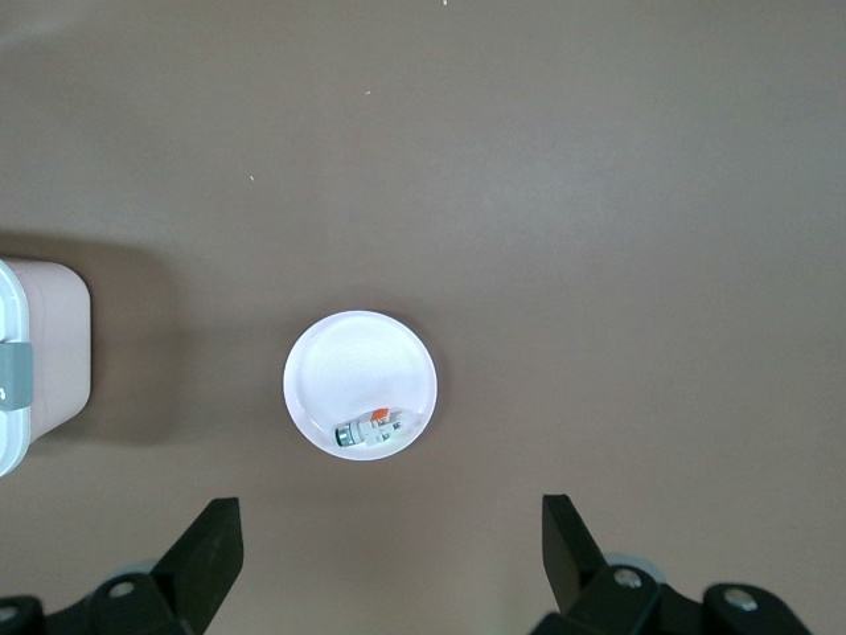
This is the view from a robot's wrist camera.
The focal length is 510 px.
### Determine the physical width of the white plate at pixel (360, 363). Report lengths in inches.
7.2

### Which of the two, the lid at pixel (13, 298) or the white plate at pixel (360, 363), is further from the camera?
white plate

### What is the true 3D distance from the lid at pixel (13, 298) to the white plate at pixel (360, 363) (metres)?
0.348

